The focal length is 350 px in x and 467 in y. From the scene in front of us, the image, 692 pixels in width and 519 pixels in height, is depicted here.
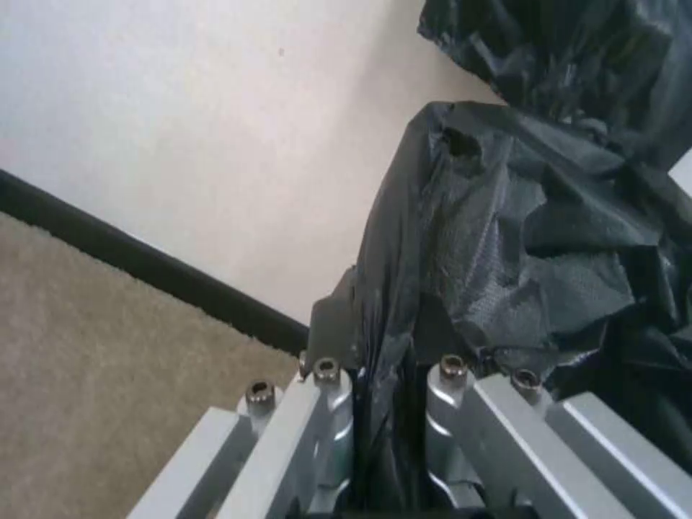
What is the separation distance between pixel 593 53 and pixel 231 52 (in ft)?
1.08

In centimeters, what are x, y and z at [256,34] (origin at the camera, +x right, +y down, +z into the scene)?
(-9.2, -17.5, 35.8)

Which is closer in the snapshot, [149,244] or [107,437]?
[107,437]

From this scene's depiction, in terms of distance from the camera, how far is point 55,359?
42.5 cm

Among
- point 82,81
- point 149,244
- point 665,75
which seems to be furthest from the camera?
point 149,244

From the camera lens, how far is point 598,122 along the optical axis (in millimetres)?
313

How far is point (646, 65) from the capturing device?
0.926 ft

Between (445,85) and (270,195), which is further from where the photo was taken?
(270,195)

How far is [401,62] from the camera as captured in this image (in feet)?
1.17

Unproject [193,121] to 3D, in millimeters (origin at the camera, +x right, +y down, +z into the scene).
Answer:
(-180, -124, 410)

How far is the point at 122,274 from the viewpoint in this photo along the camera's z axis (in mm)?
516

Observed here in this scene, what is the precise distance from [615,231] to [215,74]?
1.236 feet

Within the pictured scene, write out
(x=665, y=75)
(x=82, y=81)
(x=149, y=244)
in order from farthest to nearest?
(x=149, y=244) > (x=82, y=81) > (x=665, y=75)

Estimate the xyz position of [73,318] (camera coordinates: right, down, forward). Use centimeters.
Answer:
(-36.0, 5.5, 45.7)

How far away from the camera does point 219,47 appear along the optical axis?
367 millimetres

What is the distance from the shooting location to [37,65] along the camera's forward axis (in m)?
0.39

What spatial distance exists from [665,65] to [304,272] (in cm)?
41.1

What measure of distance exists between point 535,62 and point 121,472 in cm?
51.6

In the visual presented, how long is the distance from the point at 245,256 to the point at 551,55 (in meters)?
0.40

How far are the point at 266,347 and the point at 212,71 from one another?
12.60 inches

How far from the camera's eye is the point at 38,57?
0.39 metres

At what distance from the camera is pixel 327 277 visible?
0.51 meters

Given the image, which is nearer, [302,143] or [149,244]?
[302,143]
